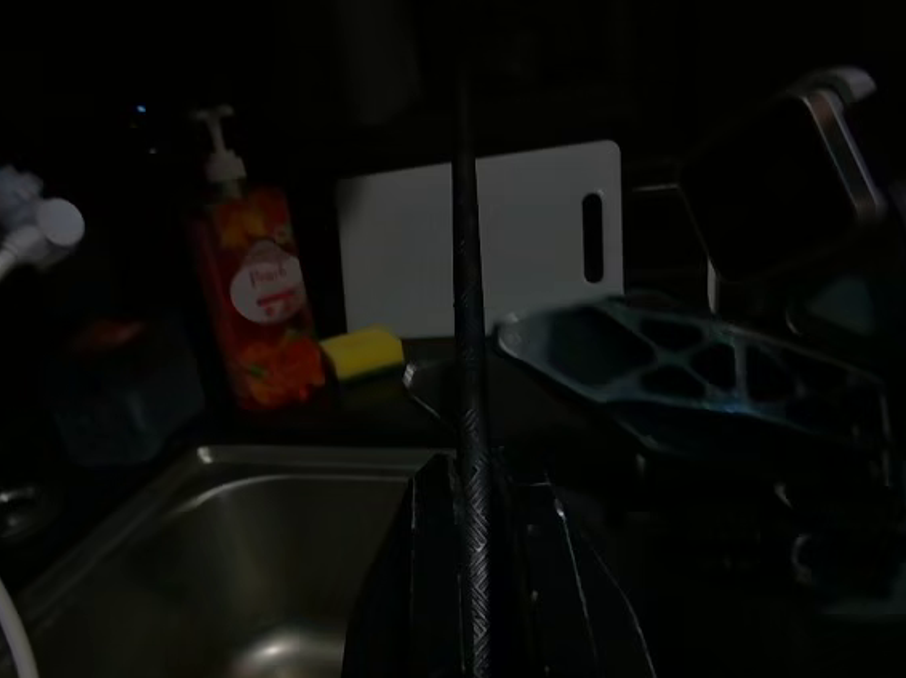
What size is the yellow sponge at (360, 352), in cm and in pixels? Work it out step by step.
True size ≈ 7.4 cm
Edge pixels: (330, 361), (400, 342)
Apparent size = √((400 − 330)² + (361 − 342)²) = 73 px
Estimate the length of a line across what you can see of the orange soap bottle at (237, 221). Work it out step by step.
True size ≈ 26.5 cm
Edge pixels: (212, 110), (280, 404)
Apparent size = √((280 − 212)² + (404 − 110)²) = 302 px
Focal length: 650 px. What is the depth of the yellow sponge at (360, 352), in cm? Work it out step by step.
Depth = focal length × true size ÷ apparent size = 650 × 7.4 ÷ 73 = 65.9 cm
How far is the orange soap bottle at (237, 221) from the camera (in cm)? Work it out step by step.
Depth = focal length × true size ÷ apparent size = 650 × 26.5 ÷ 302 = 57.0 cm
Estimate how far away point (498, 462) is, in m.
0.096
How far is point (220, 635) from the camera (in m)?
0.555
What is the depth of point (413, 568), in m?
0.077
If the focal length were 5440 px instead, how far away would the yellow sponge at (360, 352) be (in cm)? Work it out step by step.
Depth = focal length × true size ÷ apparent size = 5440 × 7.4 ÷ 73 = 551.5 cm
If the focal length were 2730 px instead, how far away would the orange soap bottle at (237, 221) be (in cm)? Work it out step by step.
Depth = focal length × true size ÷ apparent size = 2730 × 26.5 ÷ 302 = 239.6 cm
